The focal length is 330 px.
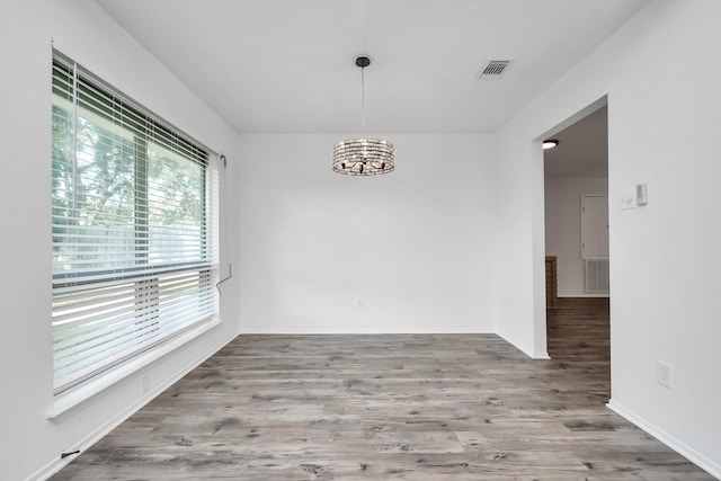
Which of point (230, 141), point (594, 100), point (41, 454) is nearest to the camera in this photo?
point (41, 454)

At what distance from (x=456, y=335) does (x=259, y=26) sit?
12.3 feet

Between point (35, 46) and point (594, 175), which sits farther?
point (594, 175)

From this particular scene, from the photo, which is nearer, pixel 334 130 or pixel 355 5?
pixel 355 5

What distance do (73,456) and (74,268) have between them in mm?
1003

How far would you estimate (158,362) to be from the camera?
2539 millimetres

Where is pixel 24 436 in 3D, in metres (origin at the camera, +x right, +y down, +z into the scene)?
(-1.53, 0.89, 1.50)

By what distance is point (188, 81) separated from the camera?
2.87m

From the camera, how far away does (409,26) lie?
214 cm

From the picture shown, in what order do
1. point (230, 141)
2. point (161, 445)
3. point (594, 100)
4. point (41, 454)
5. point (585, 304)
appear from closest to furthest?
point (41, 454)
point (161, 445)
point (594, 100)
point (230, 141)
point (585, 304)

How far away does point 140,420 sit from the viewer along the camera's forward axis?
215 cm

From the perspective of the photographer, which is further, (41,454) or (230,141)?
(230,141)

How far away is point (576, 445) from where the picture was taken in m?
1.87

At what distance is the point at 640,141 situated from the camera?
2.05 meters

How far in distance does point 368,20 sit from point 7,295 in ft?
7.82

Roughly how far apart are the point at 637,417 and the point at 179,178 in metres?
3.88

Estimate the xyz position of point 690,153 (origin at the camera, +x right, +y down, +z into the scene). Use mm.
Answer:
(1739, -458, 1739)

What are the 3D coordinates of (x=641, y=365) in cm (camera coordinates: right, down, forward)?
(176, 78, 206)

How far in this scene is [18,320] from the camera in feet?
4.94

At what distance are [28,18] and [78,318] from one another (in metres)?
1.53

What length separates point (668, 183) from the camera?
1.86 meters

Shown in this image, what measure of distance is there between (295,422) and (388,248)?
8.33 ft

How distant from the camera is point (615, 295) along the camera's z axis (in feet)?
7.47
